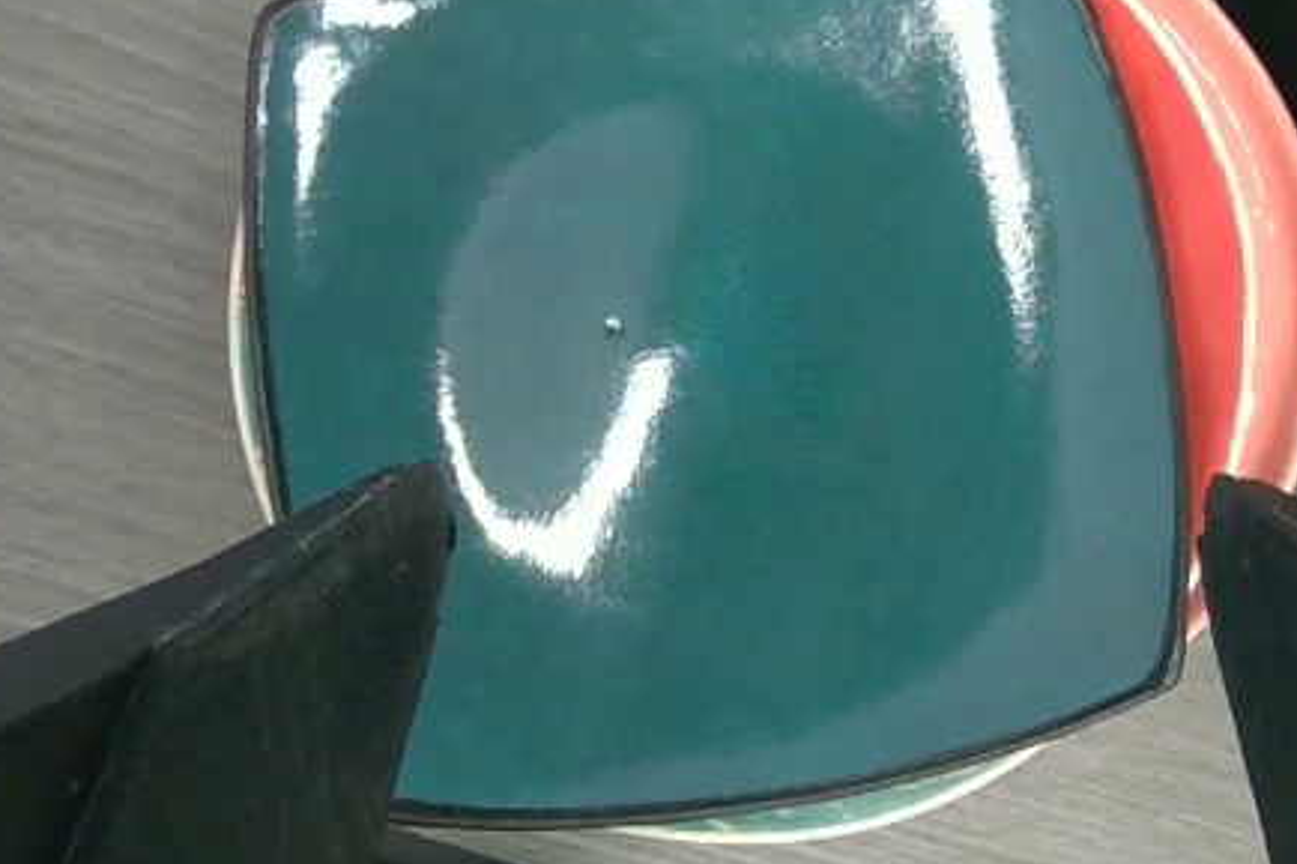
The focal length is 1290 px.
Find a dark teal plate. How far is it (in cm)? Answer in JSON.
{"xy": [706, 255], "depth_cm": 26.4}
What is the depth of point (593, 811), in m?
0.257
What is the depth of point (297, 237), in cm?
26.2
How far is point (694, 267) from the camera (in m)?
0.264
